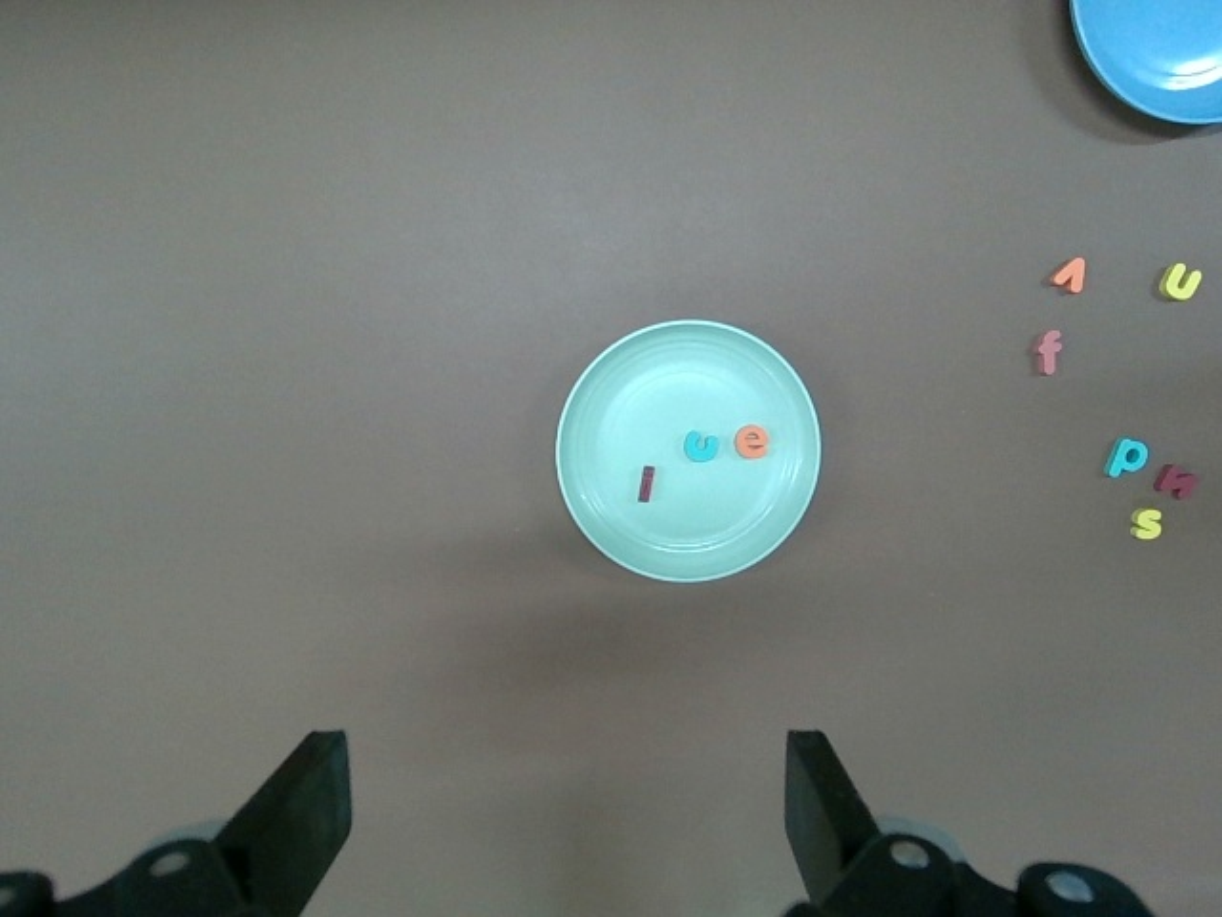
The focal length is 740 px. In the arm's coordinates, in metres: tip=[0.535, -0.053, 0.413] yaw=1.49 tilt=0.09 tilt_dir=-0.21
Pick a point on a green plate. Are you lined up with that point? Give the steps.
Green plate: pixel (715, 511)
Going straight down, the gripper lands at: (609, 452)
Error right in the image: about 0.081 m
Error up in the image: about -0.047 m
Image right, in the arm's axes = (cos(yaw), sin(yaw)) = (cos(1.49), sin(1.49)) = (0.081, 0.997)
Image up, in the arm's axes = (-sin(yaw), cos(yaw)) = (-0.997, 0.081)
Move = error right * image right + error up * image up = 0.081 * (0.081, 0.997) + (-0.047) * (-0.997, 0.081) = (0.053, 0.077) m
Goal = tip + move = (0.535, -0.053) + (0.053, 0.077) = (0.588, 0.024) m
Distance to move = sqrt(0.053^2 + 0.077^2) = 0.093 m
Lined up (within 0.02 m)? 0.093 >= 0.02, so no
